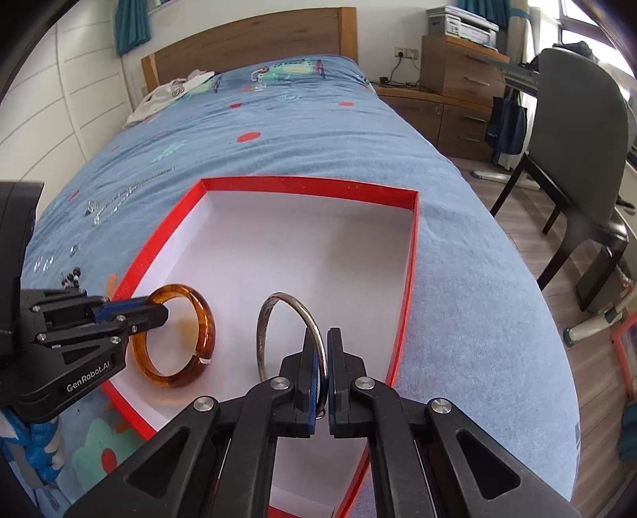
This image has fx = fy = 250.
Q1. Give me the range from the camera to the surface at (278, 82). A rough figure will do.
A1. 89cm

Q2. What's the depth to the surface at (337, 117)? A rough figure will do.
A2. 43cm

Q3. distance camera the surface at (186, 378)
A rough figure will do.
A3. 13cm

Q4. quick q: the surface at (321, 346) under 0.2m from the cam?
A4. Yes

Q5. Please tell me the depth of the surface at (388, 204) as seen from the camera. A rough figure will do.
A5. 18cm

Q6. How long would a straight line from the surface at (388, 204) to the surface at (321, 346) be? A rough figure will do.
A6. 13cm

